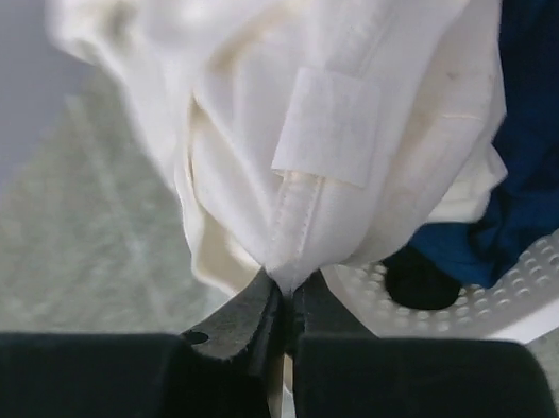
[request] Going by depth from the camera, is the spot at (275, 62) the nearer one relative to the spot at (412, 283)? True or false?
[reply] true
[request] As seen in the photo, which lies farther from the camera: the spot at (198, 288) or the spot at (395, 55)?
[reply] The spot at (198, 288), it's more distant.
[request] If you stretched a string from the spot at (275, 62) straight to the spot at (198, 288), how long would it be, in millimeters?
[reply] Straight line: 284 millimetres.
[request] Give the 3D distance separating the spot at (412, 283) and the spot at (395, 55). [millimeters]
[reply] Somewhere around 169 millimetres.
[request] What is the distance between the camera and the spot at (288, 196), in millimeters?
[reply] The depth is 117 millimetres.
